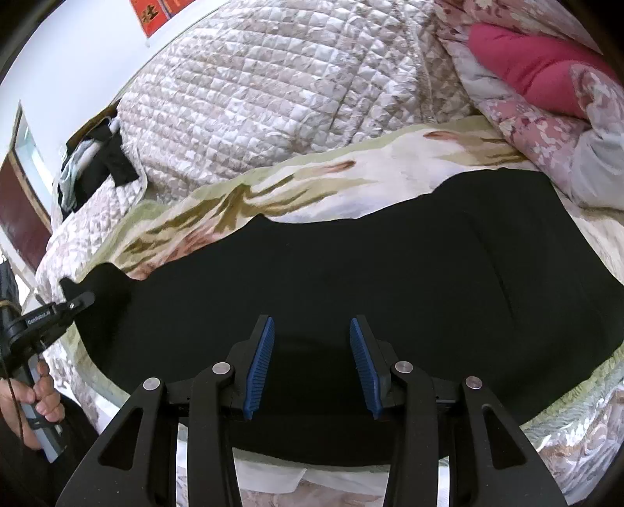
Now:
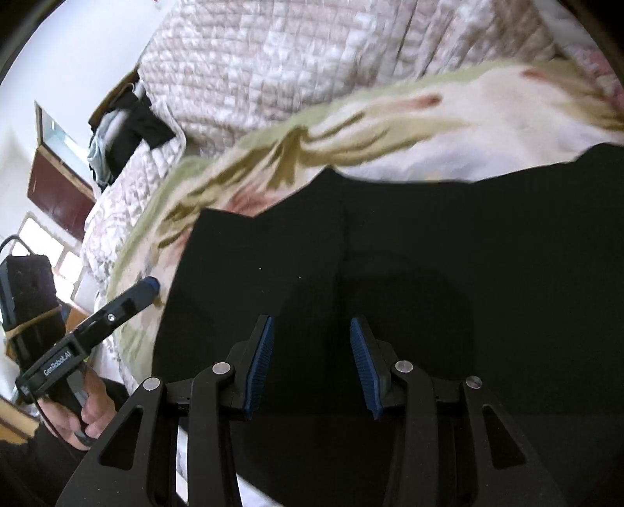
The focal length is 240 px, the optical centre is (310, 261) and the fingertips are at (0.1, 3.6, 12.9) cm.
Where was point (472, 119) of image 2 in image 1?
[371, 178]
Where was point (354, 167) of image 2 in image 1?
[279, 216]
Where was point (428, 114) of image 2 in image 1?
[340, 175]
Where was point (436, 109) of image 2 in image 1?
[348, 171]
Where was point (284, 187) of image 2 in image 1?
[228, 231]
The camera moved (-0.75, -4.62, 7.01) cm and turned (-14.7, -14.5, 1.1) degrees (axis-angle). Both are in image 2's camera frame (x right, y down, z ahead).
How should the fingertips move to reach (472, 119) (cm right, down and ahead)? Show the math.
Same point in image 1: (371, 178)
Lens distortion: too large to triangulate
Estimated depth: about 15.3 cm
Right of the camera: about 14.8 cm
Down from the camera: about -13.0 cm
Offset = (right, down, depth) - fingertips = (14.8, -13.0, 15.3) - (0.1, 3.6, 12.9) = (14.7, -16.6, 2.4) cm
Would closing now pinch that exact spot? no
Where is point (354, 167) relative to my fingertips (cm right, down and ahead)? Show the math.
Same point in image 1: (279, 216)
Lens distortion: too large to triangulate
Estimated depth: about 21.4 cm
Right of the camera: about 4.2 cm
Down from the camera: about -9.0 cm
Offset = (right, down, depth) - fingertips = (4.2, -9.0, 21.4) - (0.1, 3.6, 12.9) = (4.1, -12.6, 8.5) cm
Would closing now pinch that exact spot? no
